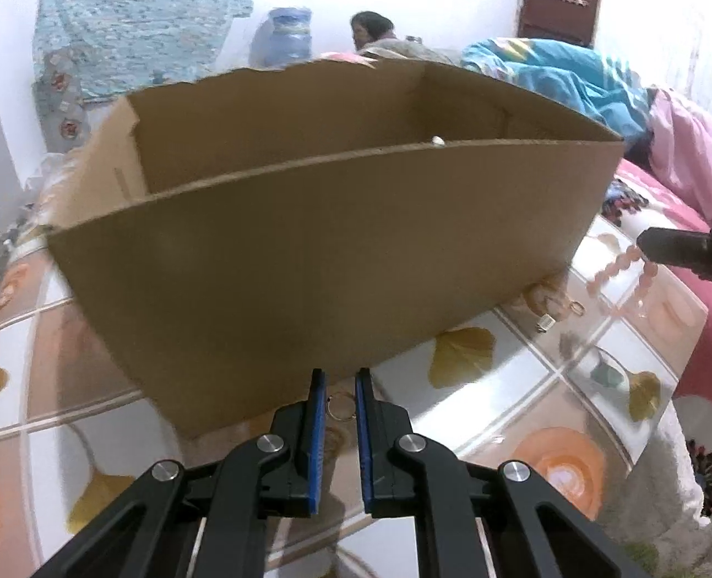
Operator: Which sits in front relative to the camera, the point at [242, 480] or the point at [469, 290]?
Robot: Going with the point at [242, 480].
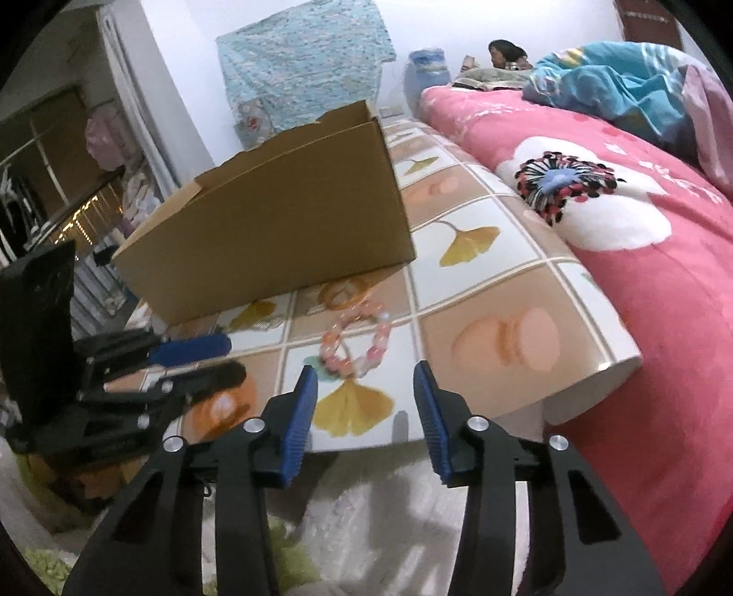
Operator: Which sits in front relative to the camera, the point at [244, 309] or the point at [435, 450]?
Robot: Going with the point at [435, 450].
